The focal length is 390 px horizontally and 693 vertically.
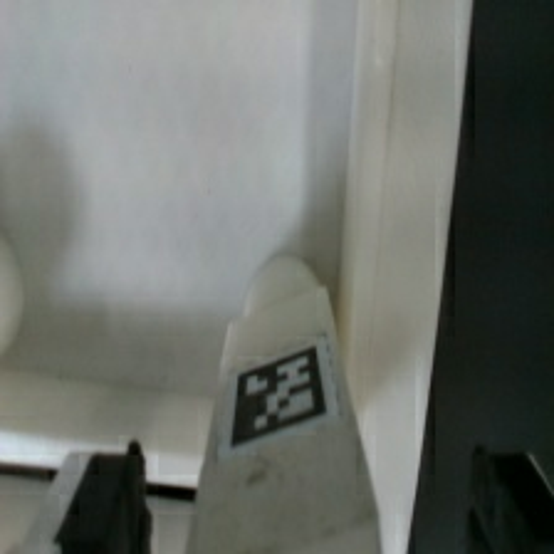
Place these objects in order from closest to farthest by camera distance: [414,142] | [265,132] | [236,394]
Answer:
1. [236,394]
2. [414,142]
3. [265,132]

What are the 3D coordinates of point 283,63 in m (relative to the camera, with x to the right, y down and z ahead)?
(0.001, -0.040, 0.133)

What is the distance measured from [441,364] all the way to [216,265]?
0.09m

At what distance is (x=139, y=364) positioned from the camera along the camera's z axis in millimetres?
147

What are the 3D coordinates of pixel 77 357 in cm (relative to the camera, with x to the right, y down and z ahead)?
(-7.6, 1.8, 14.7)

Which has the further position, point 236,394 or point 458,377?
point 458,377

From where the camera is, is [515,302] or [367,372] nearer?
[367,372]

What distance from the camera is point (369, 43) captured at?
0.367ft

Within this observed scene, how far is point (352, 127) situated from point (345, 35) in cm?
1.7

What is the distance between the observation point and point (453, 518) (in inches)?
6.53

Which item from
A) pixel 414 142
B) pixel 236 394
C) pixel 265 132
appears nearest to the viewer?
pixel 236 394

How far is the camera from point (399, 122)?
112 mm

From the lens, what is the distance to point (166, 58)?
13.2 cm

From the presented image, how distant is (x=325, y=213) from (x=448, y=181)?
0.137ft

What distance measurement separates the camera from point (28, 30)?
129mm

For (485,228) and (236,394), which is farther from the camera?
(485,228)

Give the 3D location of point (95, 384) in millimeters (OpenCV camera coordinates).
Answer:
(-70, 24, 148)

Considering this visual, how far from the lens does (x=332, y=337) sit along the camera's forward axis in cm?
10.0

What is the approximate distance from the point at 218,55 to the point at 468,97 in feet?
0.29

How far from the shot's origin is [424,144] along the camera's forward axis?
4.45 inches

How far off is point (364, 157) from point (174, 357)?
81 mm

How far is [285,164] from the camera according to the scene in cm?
13.8
